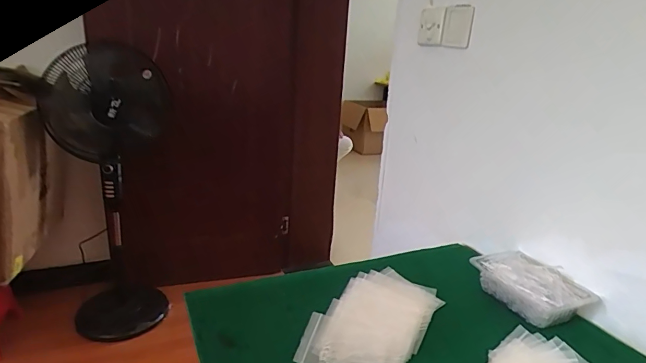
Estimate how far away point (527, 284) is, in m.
0.718
